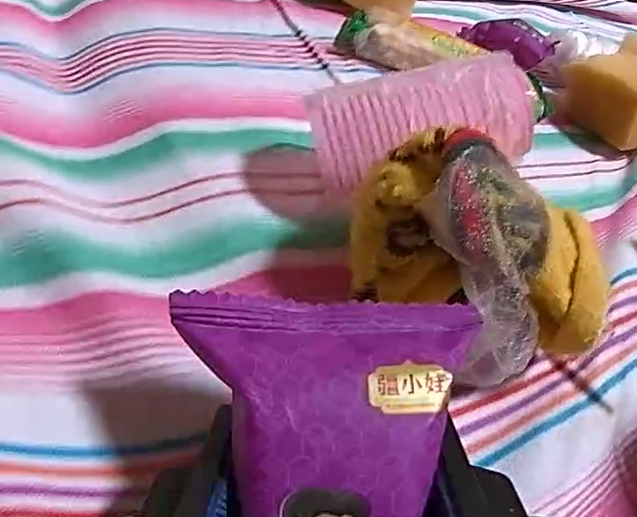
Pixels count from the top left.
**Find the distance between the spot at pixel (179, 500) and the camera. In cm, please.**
8.5cm

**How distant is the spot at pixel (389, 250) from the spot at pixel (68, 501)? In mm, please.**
92mm

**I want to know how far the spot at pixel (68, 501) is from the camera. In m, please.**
0.101m

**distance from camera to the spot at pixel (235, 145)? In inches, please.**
7.5in

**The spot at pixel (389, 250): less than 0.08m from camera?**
no

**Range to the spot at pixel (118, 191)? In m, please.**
0.162m

